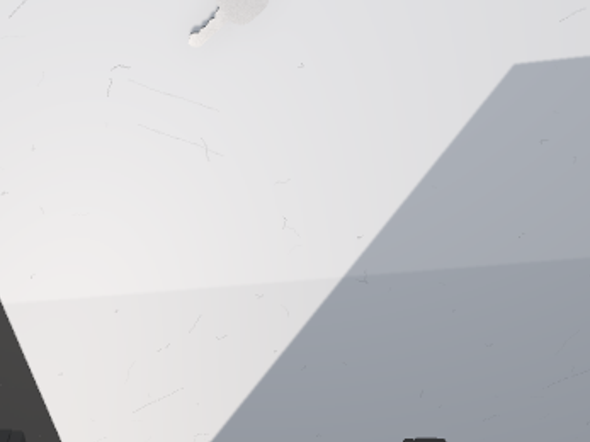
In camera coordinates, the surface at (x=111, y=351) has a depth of 44.9 centimetres.
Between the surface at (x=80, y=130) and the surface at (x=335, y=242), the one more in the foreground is the surface at (x=80, y=130).
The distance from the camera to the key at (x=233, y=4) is 32.2 centimetres.
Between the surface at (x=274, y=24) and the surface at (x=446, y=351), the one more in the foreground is the surface at (x=274, y=24).
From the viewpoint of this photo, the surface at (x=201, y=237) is 40.0 centimetres away.
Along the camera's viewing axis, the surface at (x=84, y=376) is 46.2 centimetres out.
